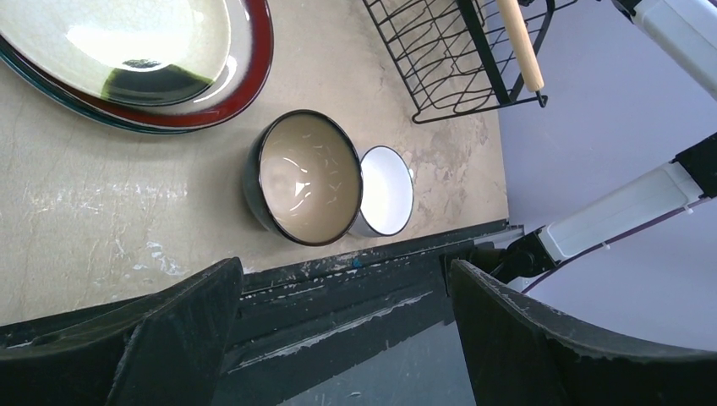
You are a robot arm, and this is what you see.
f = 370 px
Could you check which is nearer to the camera, the surface at (x=672, y=116) or the surface at (x=324, y=309)? -> surface at (x=324, y=309)
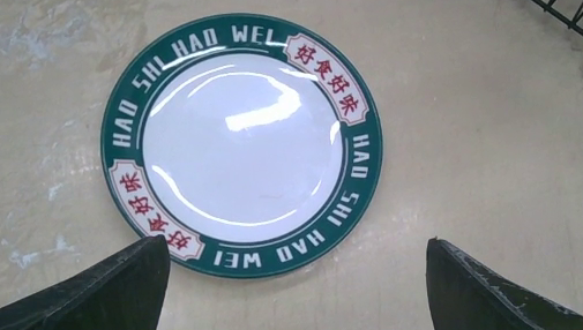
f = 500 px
Could you check which is nearer to the camera, the surface at (x=296, y=39) or the surface at (x=195, y=255)? -> surface at (x=195, y=255)
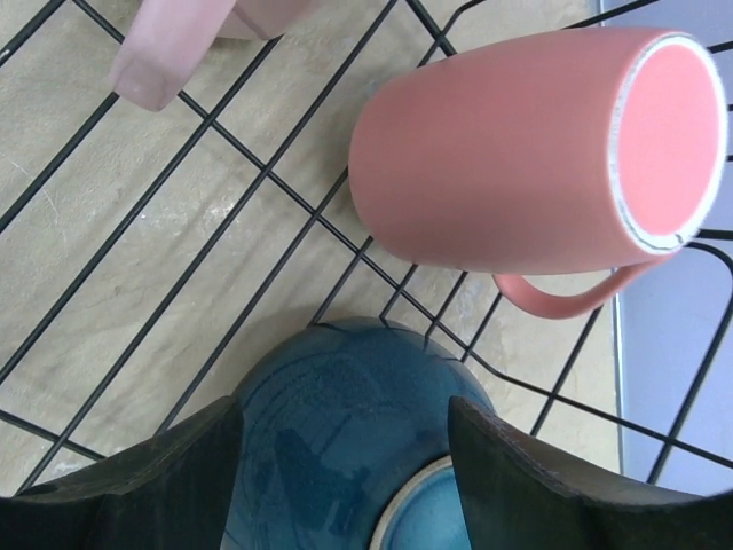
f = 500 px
Could you check which is nearer to the camera, the surface at (x=568, y=171) or the surface at (x=16, y=473)? -> surface at (x=568, y=171)
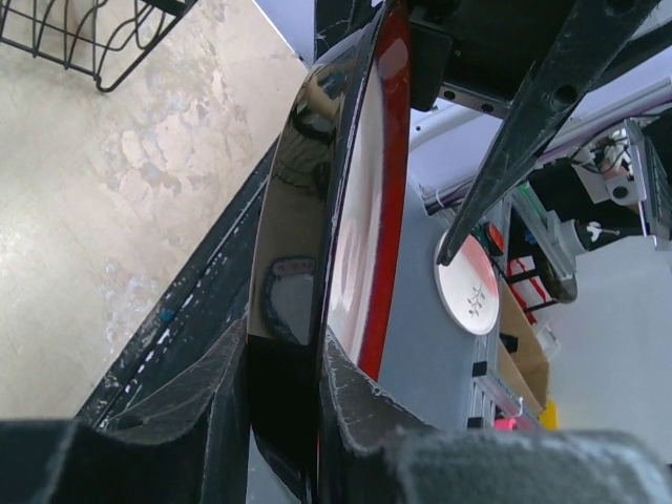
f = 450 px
Could you check which is nearer to the camera, the surface at (x=563, y=371) or the surface at (x=566, y=265)? -> surface at (x=566, y=265)
